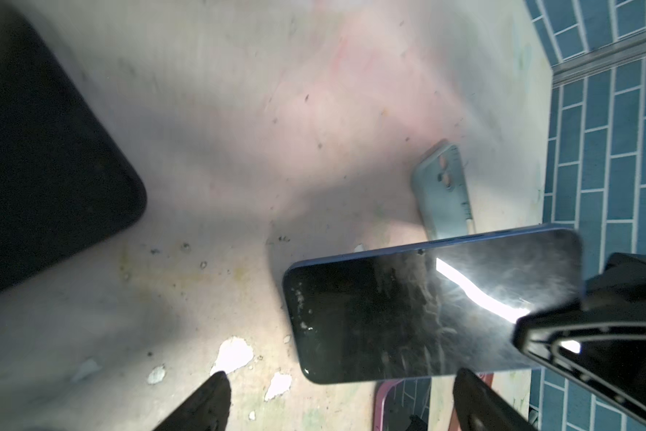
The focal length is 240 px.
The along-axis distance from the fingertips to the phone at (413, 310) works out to 3 cm.
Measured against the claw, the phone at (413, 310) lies right.
